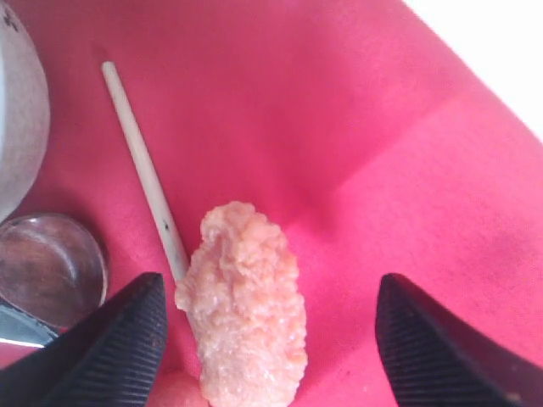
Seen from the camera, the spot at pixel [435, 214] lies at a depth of 0.135 metres.
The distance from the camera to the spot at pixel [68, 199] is 0.159 metres.
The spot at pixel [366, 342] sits 0.143 metres from the camera.
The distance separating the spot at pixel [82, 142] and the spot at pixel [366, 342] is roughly 0.124 metres.
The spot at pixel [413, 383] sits 0.089 metres from the camera.
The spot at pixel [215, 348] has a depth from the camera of 0.129 metres.
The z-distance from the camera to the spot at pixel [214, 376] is 0.131 metres.
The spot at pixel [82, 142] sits 0.156 metres from the camera.
